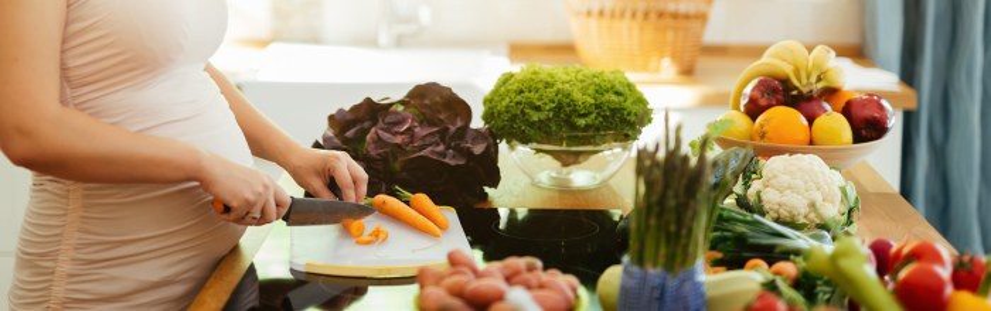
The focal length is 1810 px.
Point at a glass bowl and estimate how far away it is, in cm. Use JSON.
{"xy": [569, 163], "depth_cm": 307.6}
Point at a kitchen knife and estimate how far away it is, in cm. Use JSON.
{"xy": [316, 211], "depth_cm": 269.3}
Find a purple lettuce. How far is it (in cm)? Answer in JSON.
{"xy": [418, 144], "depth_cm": 302.5}
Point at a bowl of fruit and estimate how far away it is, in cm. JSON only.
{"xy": [803, 109], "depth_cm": 313.8}
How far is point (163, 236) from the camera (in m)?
2.66
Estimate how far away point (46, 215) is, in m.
2.66
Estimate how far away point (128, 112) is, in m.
2.59
